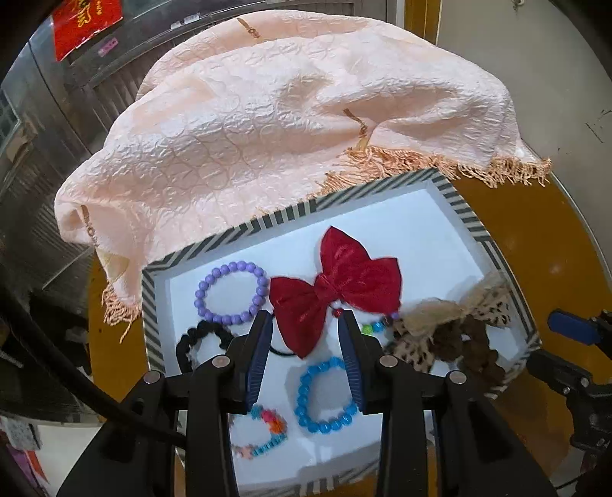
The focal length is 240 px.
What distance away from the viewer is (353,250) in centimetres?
18.9

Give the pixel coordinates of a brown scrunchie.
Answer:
[448,337]

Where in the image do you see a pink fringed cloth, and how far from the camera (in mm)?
(287, 115), 210 mm

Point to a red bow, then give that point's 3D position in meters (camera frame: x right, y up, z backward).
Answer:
[337,291], at (0.024, -0.027, -0.178)

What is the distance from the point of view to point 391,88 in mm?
208

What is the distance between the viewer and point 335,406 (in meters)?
0.159

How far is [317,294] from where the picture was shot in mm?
178

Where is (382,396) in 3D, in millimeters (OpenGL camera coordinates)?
(25, -47, -65)

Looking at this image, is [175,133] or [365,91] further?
[365,91]

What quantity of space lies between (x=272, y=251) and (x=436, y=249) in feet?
0.541

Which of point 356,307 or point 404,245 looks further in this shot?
point 404,245

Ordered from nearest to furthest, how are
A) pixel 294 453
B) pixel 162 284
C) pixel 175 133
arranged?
pixel 294 453 < pixel 175 133 < pixel 162 284

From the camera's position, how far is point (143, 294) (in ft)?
0.576

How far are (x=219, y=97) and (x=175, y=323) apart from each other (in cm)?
23.2

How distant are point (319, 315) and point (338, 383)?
59 mm

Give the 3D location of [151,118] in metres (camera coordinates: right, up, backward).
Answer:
(-0.163, 0.145, -0.175)

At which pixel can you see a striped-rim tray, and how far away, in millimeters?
(474,226), 192 millimeters

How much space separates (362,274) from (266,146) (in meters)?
0.170

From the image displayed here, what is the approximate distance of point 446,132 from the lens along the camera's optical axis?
0.247 metres

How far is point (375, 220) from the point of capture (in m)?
0.232

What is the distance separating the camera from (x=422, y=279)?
7.90 inches

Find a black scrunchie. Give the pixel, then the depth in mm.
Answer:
(200, 334), 185 mm
